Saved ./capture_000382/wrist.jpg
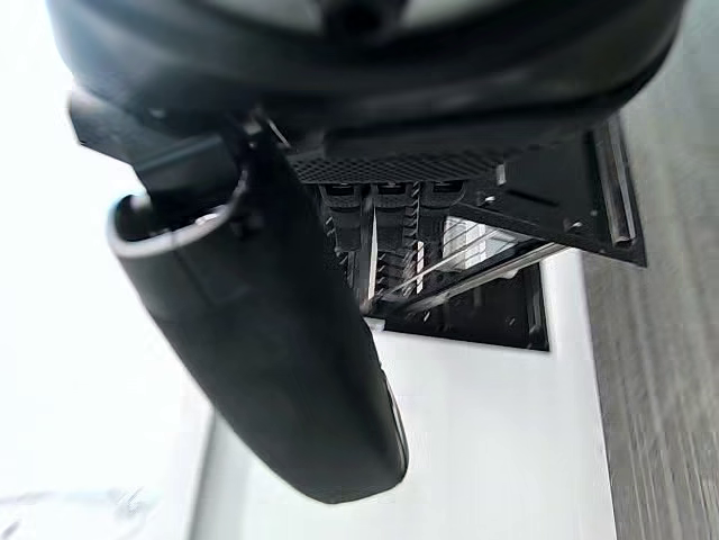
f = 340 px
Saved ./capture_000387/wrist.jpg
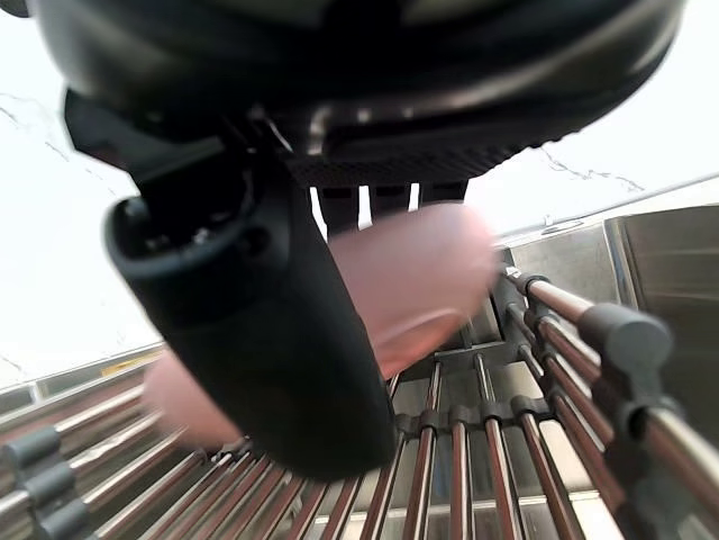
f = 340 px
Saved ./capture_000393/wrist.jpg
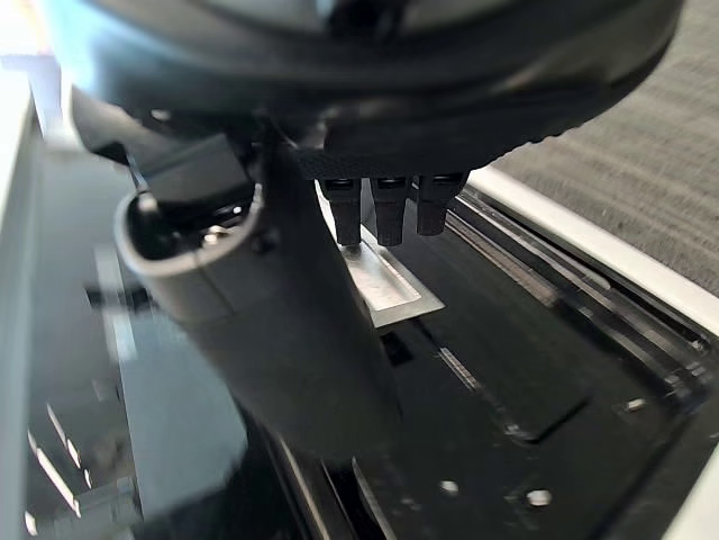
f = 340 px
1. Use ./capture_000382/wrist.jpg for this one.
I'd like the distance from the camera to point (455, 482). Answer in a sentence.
Point (455, 482) sits 438 millimetres from the camera.
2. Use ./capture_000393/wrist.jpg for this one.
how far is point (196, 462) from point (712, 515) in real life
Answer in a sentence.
From point (712, 515) to point (196, 462) it is 290 millimetres.
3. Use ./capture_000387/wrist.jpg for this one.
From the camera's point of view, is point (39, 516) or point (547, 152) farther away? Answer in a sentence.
Between point (547, 152) and point (39, 516), the greater distance from the camera belongs to point (547, 152).
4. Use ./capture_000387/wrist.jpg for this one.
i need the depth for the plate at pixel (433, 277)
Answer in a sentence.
The z-distance from the camera to the plate at pixel (433, 277) is 115 millimetres.
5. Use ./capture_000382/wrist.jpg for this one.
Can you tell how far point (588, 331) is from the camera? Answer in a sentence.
Along the camera's viewing axis, point (588, 331) is 620 millimetres out.
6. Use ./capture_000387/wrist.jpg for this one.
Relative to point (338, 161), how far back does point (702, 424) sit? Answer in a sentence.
Behind point (338, 161), at a greater camera distance, sits point (702, 424), by 94 millimetres.
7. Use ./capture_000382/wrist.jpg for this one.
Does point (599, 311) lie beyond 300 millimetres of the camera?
Yes.
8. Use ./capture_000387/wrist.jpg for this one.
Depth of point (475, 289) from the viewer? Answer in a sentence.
The estimated depth of point (475, 289) from the camera is 117 millimetres.
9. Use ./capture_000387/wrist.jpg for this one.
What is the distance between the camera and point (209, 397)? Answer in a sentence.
The camera sees point (209, 397) at a depth of 66 millimetres.
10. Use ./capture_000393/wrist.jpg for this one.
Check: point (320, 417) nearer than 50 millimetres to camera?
No.
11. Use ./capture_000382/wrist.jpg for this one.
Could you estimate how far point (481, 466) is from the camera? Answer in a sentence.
Point (481, 466) is at a depth of 458 millimetres.
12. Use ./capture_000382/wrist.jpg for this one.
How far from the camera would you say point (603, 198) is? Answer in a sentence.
The distance from the camera to point (603, 198) is 290 millimetres.
